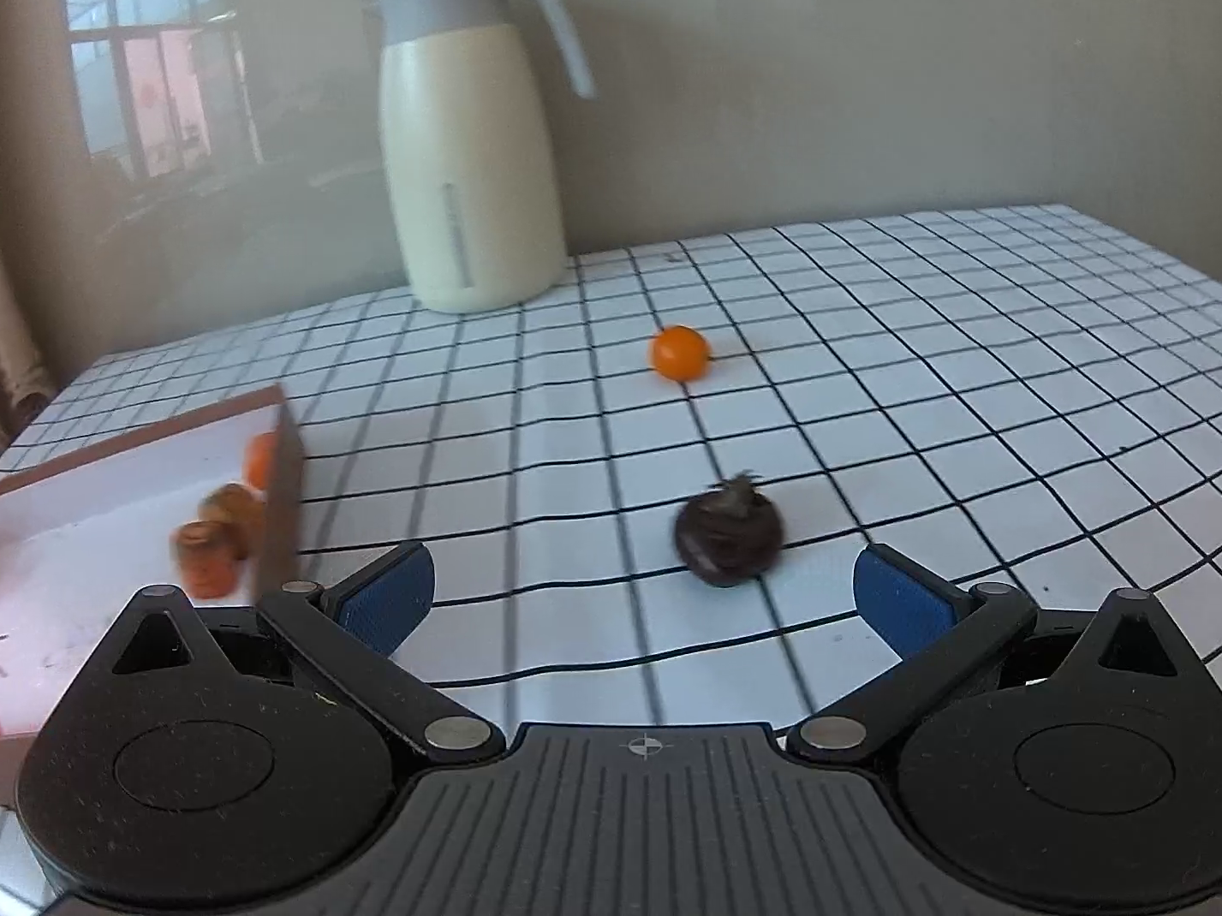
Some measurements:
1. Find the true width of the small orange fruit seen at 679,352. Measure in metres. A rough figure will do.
approx. 0.04 metres
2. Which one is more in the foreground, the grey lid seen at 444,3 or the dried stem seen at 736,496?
the dried stem
